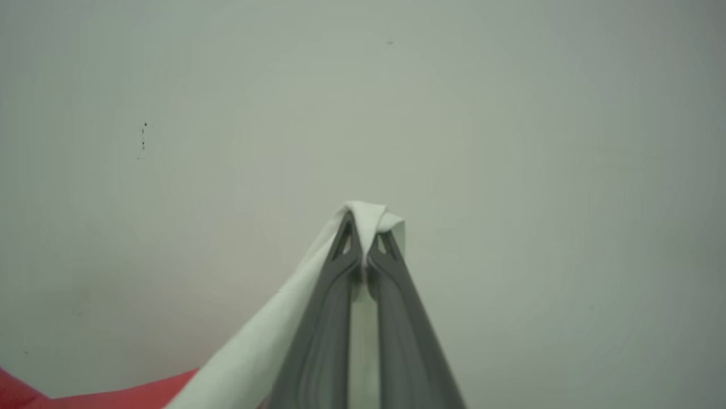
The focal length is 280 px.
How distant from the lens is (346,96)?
0.350m

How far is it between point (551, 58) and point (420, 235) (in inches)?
10.45

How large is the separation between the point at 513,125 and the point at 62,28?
0.645 metres

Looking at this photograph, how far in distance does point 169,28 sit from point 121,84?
0.332ft

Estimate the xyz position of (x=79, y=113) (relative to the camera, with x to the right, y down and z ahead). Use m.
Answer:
(-0.397, -0.124, 0.368)

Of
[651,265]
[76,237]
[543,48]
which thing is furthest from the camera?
[76,237]

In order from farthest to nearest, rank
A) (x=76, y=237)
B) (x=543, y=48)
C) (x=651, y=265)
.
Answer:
(x=76, y=237)
(x=543, y=48)
(x=651, y=265)

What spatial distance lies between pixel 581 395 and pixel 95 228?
2.076 ft

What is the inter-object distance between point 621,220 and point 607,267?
5.7 centimetres

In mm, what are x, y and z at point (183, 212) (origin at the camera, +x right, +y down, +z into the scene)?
(-227, 13, 347)

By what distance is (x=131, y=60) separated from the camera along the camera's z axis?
0.360 metres

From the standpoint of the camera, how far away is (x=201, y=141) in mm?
346

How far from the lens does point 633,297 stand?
0.936ft

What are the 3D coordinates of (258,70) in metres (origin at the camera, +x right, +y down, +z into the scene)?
(-0.128, -0.163, 0.339)

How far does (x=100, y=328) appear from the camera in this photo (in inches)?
14.14

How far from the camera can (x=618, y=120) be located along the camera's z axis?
0.310 m

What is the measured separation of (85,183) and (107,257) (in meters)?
0.107

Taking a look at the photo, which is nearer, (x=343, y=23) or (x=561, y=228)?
(x=561, y=228)

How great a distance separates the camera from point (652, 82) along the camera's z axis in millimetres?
303

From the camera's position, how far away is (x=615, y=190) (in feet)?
1.000

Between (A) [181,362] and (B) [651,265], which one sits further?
(A) [181,362]

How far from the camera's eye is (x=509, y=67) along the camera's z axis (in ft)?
1.091

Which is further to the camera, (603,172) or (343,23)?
(343,23)
